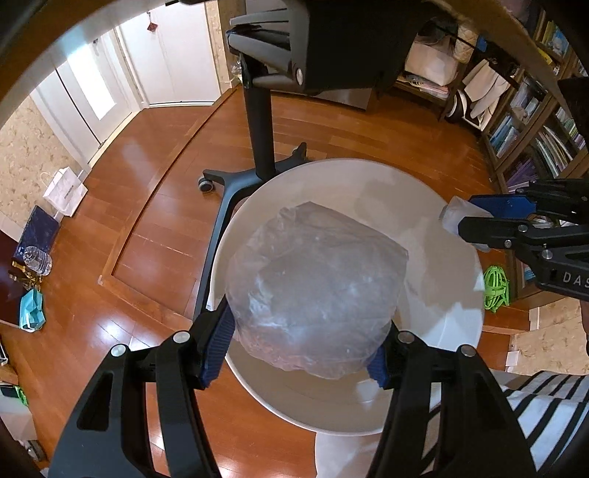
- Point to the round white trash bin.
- <456, 330>
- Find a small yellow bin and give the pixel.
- I don't see a small yellow bin.
